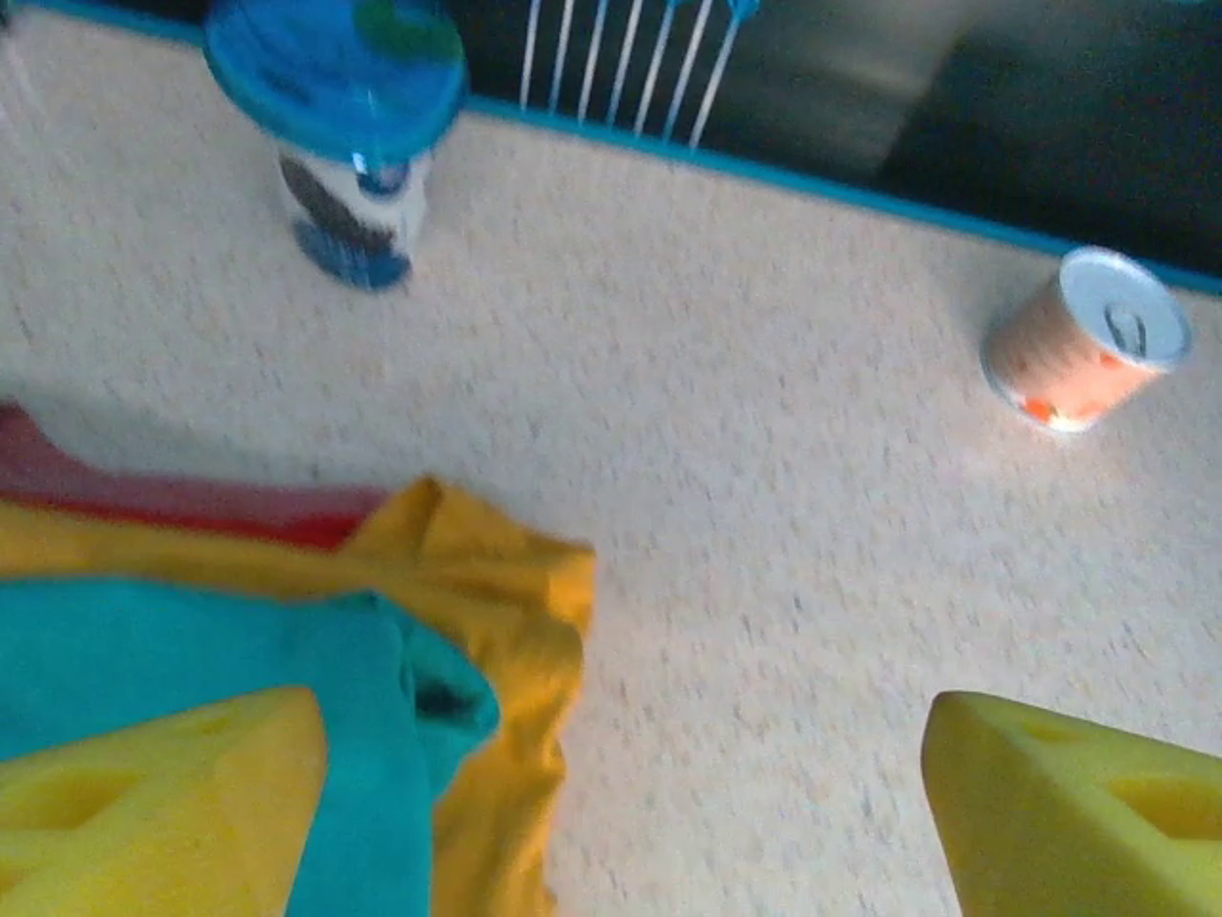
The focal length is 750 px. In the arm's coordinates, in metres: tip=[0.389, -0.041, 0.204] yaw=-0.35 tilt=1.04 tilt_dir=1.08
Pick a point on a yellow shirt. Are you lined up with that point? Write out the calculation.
Yellow shirt: at (518, 621)
Going straight down, the gripper lands at: (503, 829)
Gap right in the image ≈ -0.002 m
Gap up in the image ≈ 0.053 m
Image right, in the arm's axes = (cos(yaw), sin(yaw)) = (cos(-0.35), sin(-0.35)) = (0.939, -0.343)
Image up, in the arm's axes = (-sin(yaw), cos(yaw)) = (0.343, 0.939)
Move = gap right × image right + gap up × image up = -0.002 × (0.939, -0.343) + 0.053 × (0.343, 0.939) = (0.016, 0.050) m
New position = tip + move = (0.389, -0.041) + (0.016, 0.050) = (0.405, 0.009) m
Distance to move = √(0.016² + 0.050²) = 0.052 m
Lined up (within 0.02 m)? 0.052 ≥ 0.02, so no
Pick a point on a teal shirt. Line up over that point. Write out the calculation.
Teal shirt: at (172, 650)
Going straight down, the gripper lands at: (503, 829)
Gap right in the image ≈ -0.086 m
Gap up in the image ≈ 0.030 m
Image right, in the arm's axes = (cos(yaw), sin(yaw)) = (cos(-0.35), sin(-0.35)) = (0.939, -0.343)
Image up, in the arm's axes = (-sin(yaw), cos(yaw)) = (0.343, 0.939)
Move = gap right × image right + gap up × image up = -0.086 × (0.939, -0.343) + 0.030 × (0.343, 0.939) = (-0.070, 0.058) m
New position = tip + move = (0.389, -0.041) + (-0.070, 0.058) = (0.319, 0.017) m
Distance to move = √((-0.070)² + 0.058²) = 0.091 m
Lined up to begin with (within 0.02 m)? 0.091 ≥ 0.02, so no
